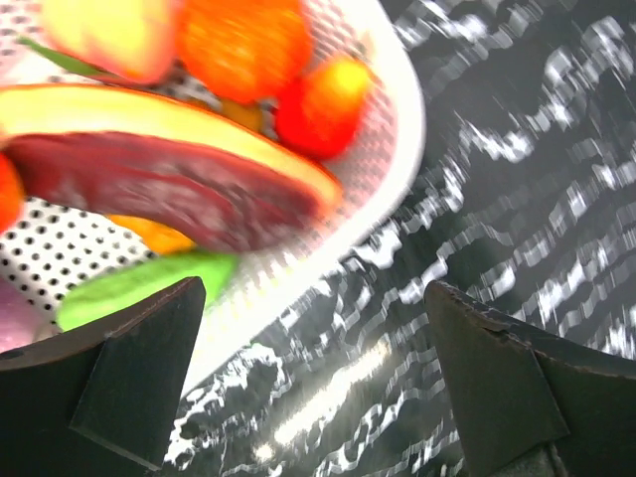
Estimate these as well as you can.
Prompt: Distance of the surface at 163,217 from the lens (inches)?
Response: Around 10in.

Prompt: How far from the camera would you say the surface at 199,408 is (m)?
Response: The camera is 0.34m from the surface at 199,408.

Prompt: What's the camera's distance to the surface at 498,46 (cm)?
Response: 32cm from the camera.

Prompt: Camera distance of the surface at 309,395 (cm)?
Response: About 35cm.

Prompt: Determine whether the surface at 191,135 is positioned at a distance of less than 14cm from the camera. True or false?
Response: false

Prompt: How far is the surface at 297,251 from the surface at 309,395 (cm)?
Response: approx 17cm

